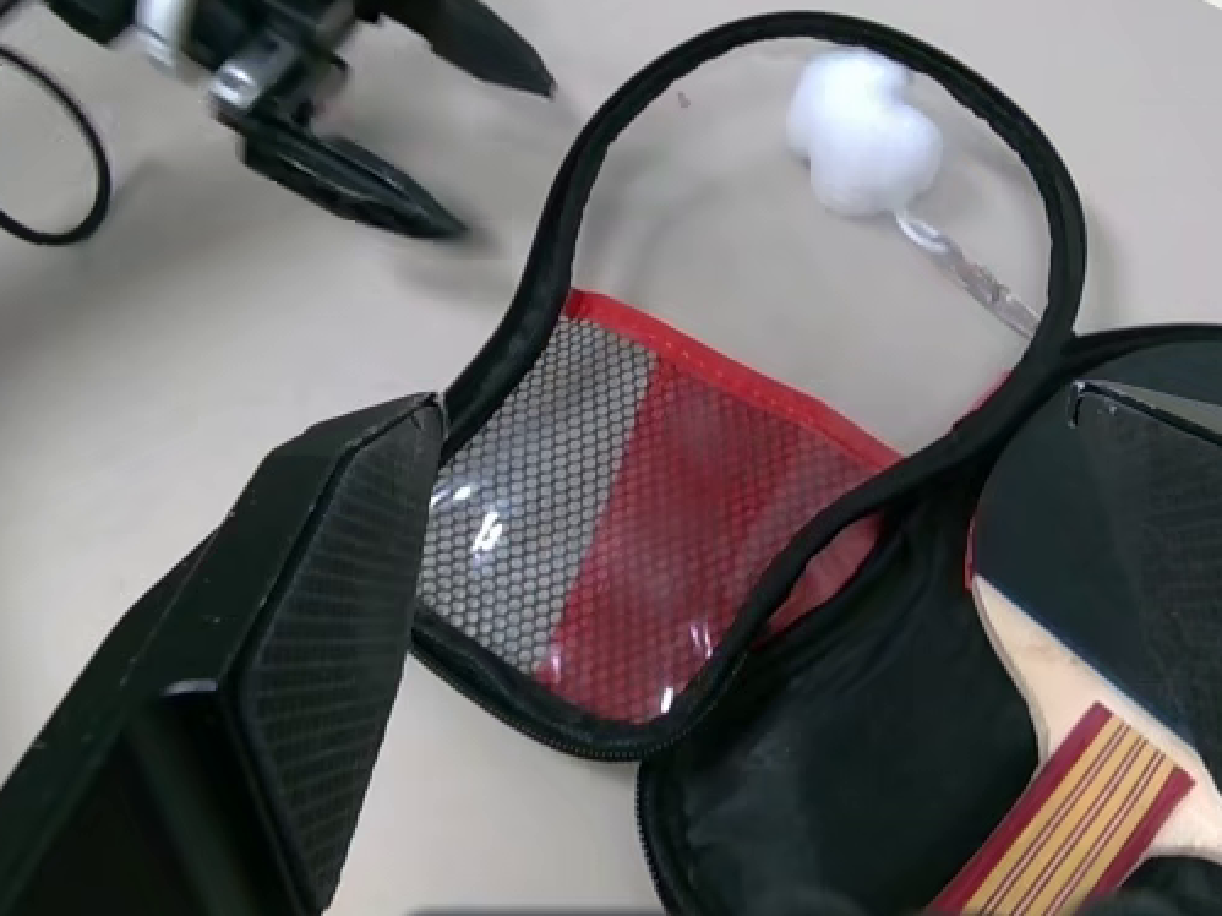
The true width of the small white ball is 1.7 inches.
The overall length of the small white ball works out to 2.6 inches.
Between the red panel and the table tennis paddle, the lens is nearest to the table tennis paddle.
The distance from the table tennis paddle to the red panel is 4.9 inches.
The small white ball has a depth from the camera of 13.5 inches.
